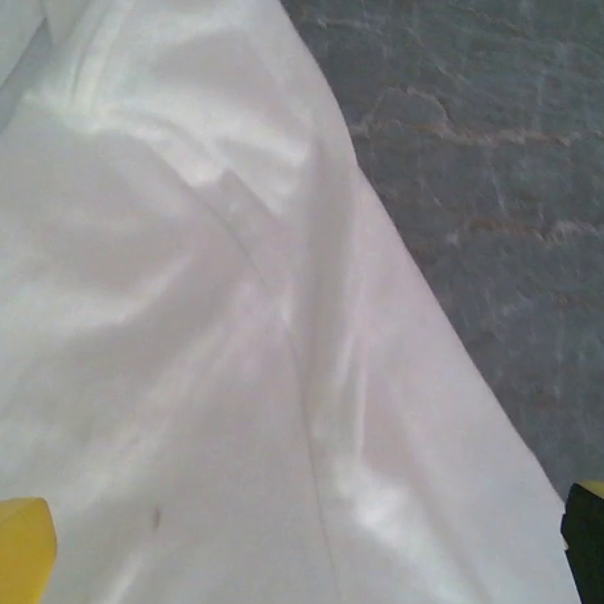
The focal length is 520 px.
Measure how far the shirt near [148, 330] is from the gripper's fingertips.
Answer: Around 9.6 centimetres to the shirt near [148, 330].
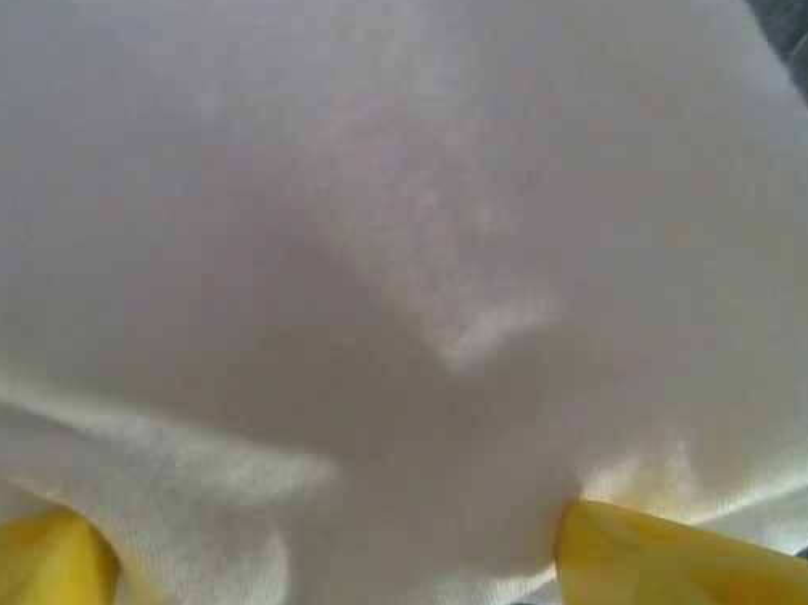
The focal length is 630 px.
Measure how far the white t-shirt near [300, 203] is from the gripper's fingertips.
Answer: Around 4.9 centimetres to the white t-shirt near [300, 203].
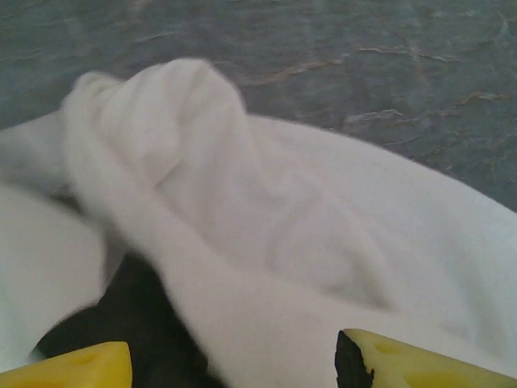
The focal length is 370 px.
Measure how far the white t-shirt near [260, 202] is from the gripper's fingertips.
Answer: Around 9.1 centimetres to the white t-shirt near [260, 202].
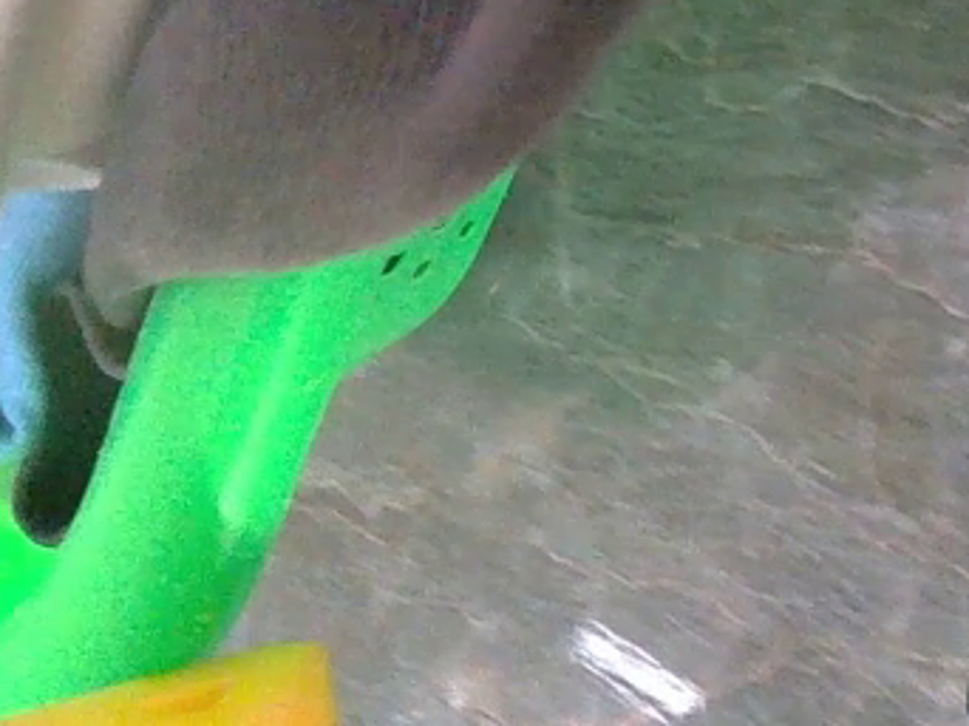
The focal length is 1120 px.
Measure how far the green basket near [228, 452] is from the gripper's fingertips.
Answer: Around 3.9 centimetres to the green basket near [228, 452].
